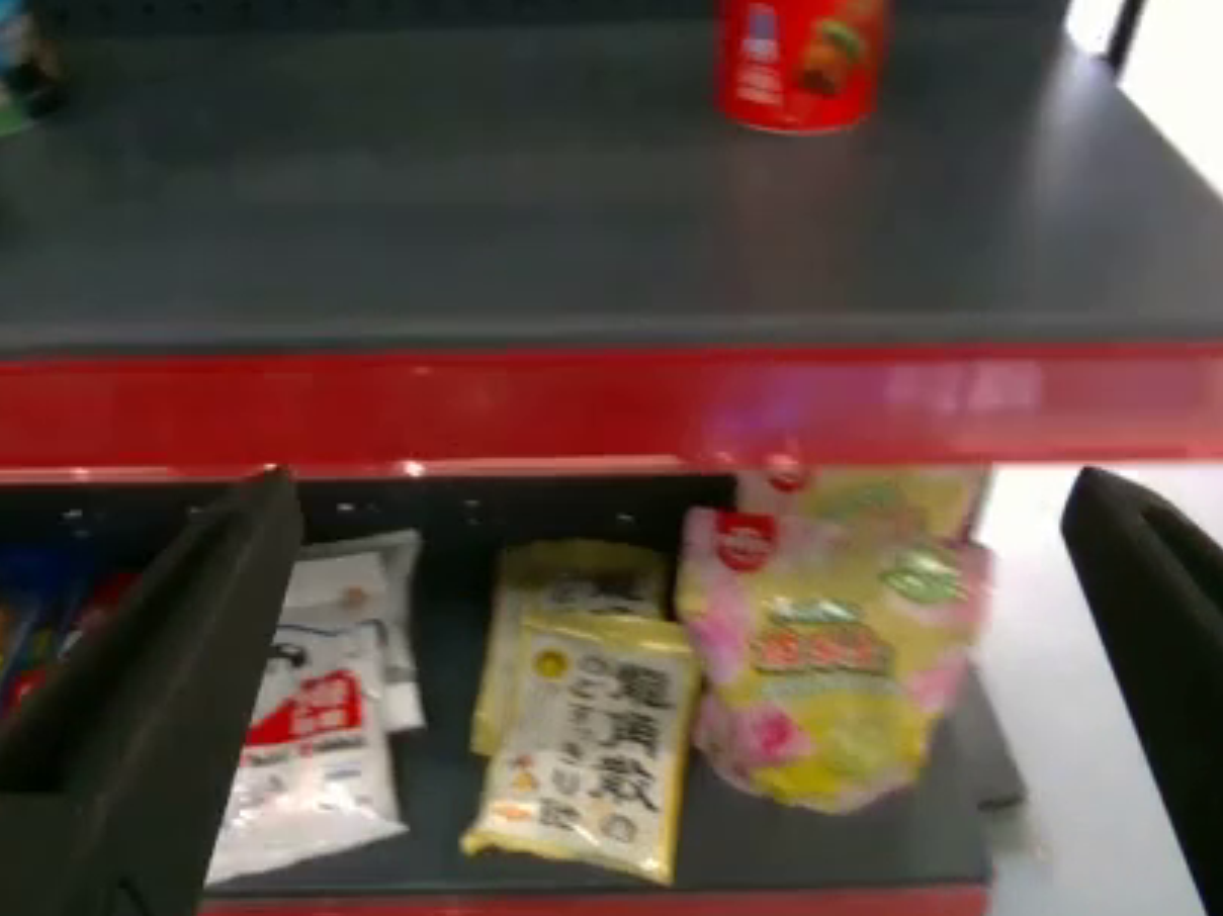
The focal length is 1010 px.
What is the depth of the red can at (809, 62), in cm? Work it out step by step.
True size: about 6.7 cm
Edge pixels: (717, 62), (881, 62)
Size in the image = 881 - 717 = 164 px
Depth = focal length * true size / size in the image = 1010 * 6.7 / 164 = 41.3 cm
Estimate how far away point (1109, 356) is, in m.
0.32
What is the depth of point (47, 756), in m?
0.08
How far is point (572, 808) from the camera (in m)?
0.65
